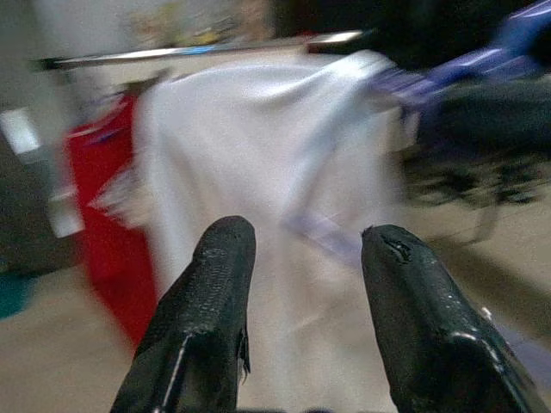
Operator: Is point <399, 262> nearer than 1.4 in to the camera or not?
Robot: No
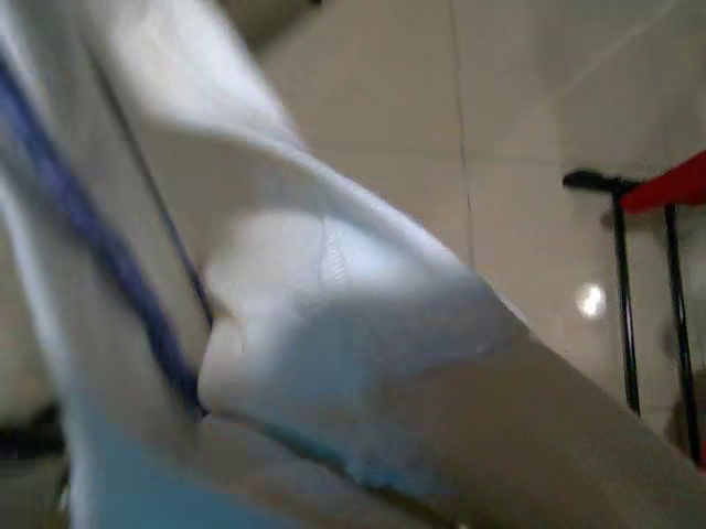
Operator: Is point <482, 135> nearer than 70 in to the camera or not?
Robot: Yes
